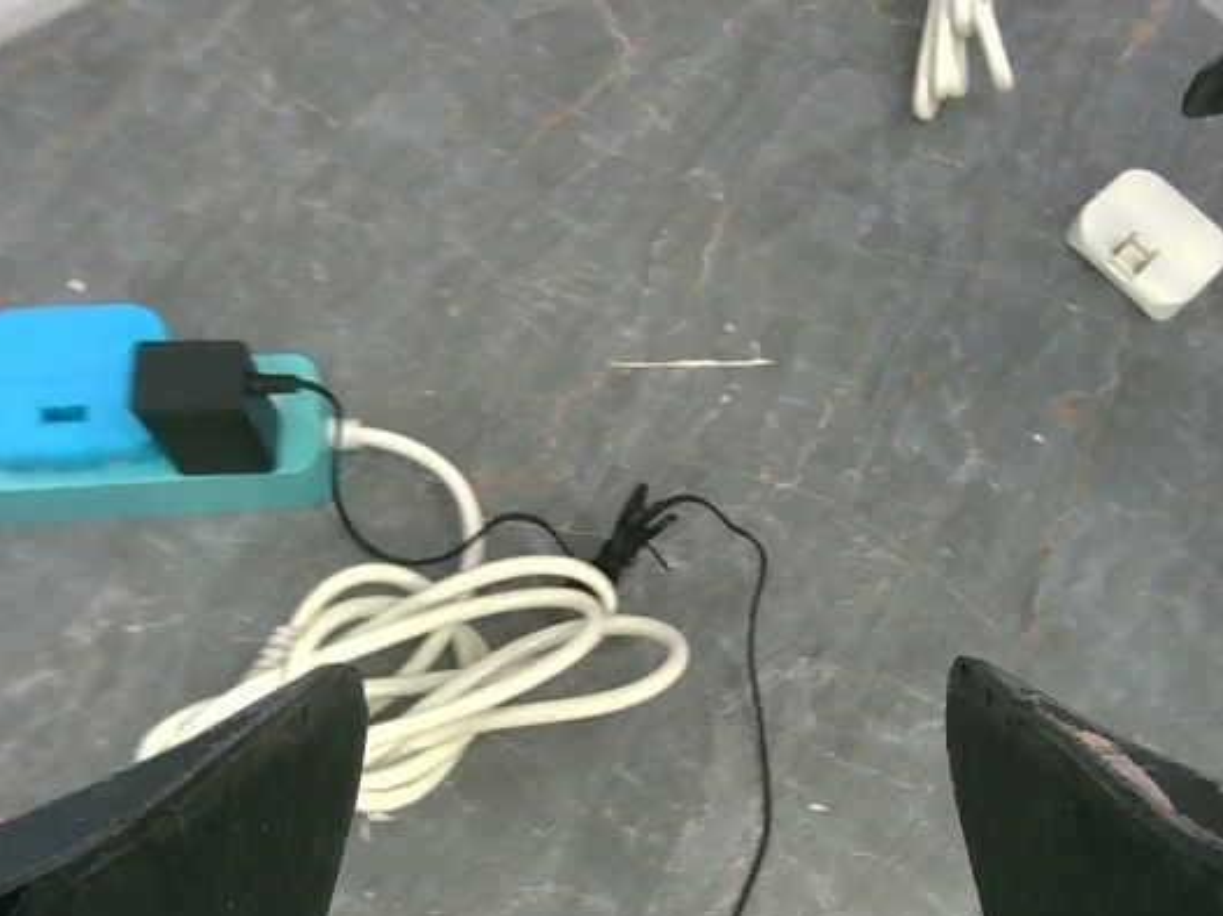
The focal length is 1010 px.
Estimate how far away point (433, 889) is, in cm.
34.7
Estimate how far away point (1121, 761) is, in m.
0.104
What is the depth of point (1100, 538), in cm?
42.5
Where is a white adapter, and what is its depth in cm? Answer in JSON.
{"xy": [1152, 242], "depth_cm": 45.6}
